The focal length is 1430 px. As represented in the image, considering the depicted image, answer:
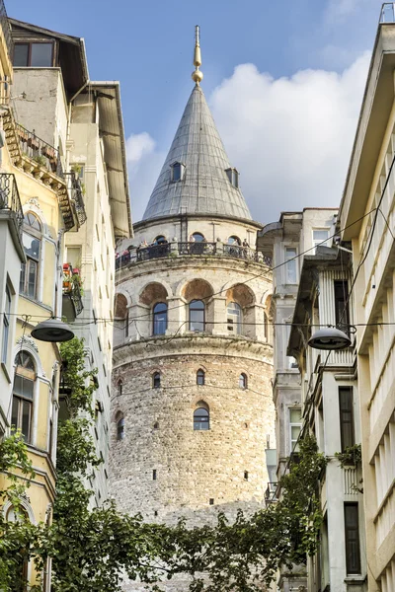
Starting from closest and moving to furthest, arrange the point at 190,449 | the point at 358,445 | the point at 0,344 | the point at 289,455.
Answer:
the point at 0,344 → the point at 358,445 → the point at 289,455 → the point at 190,449

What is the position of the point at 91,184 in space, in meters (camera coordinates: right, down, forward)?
(-3.23, -3.41, 43.56)

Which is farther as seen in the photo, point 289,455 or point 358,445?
point 289,455

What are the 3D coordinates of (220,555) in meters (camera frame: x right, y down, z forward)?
(0.55, 6.15, 33.94)

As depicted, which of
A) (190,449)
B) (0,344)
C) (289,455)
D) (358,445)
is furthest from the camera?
(190,449)

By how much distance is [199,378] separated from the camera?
73.6m

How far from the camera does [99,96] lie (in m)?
44.9

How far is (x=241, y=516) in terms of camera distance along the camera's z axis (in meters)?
36.1

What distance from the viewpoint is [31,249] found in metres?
31.0

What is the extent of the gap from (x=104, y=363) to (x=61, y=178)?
18005 mm

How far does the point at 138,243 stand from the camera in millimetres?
79375

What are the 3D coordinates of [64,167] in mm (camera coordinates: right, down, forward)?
(-3738, -3627, 40250)

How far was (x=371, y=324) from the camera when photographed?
26531 millimetres

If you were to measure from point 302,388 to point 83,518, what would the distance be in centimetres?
1132

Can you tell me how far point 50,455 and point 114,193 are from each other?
70.6 feet

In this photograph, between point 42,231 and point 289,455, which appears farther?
point 289,455

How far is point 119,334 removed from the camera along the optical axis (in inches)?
2997

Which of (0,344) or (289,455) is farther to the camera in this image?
(289,455)

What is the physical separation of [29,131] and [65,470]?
8417 mm

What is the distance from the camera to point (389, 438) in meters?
25.2

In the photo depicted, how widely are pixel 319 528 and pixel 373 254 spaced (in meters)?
8.16

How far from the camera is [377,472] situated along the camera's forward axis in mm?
26891

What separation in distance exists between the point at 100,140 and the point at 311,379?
44.9 feet
